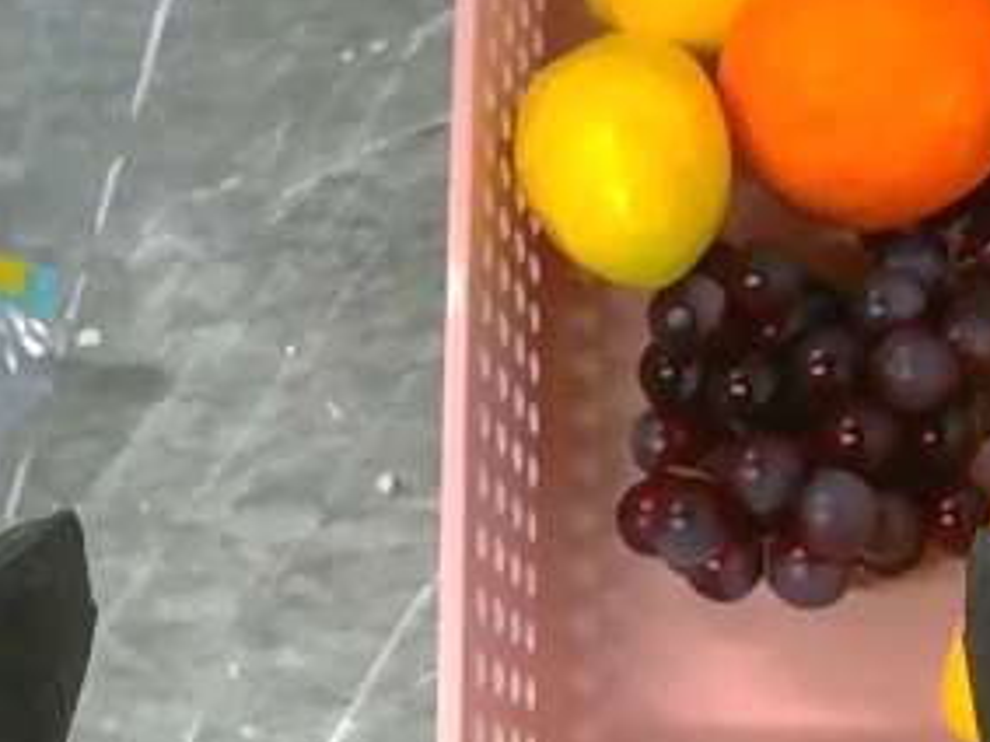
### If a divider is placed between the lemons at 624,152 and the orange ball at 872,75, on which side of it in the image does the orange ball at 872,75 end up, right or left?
right

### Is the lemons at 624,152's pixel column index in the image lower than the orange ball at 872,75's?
yes

